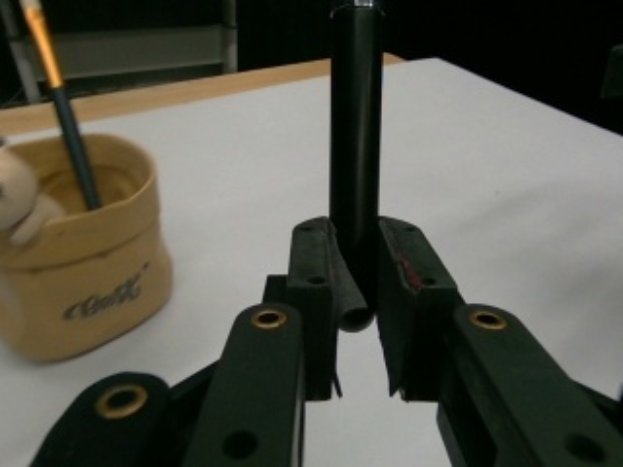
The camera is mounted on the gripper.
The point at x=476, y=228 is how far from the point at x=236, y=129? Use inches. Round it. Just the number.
9
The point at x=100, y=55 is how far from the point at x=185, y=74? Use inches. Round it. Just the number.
14
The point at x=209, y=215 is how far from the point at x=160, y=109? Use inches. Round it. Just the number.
7
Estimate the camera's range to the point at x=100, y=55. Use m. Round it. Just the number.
1.49
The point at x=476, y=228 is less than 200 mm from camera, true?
nope
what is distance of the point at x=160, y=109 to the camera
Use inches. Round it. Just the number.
16
